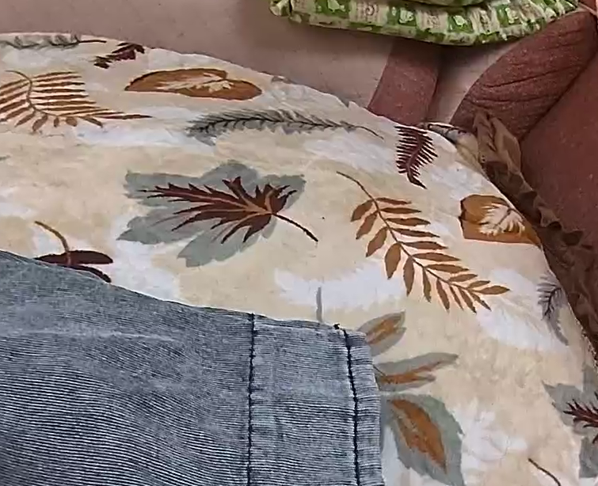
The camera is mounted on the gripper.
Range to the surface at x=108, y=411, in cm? 18.2 cm.
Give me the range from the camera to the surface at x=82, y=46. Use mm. 583 mm.
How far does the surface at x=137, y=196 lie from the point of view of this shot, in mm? 342 mm.
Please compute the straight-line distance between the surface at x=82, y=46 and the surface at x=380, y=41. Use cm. 40.9 cm.
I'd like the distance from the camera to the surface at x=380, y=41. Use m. 0.682 m.
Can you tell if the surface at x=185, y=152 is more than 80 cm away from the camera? No.
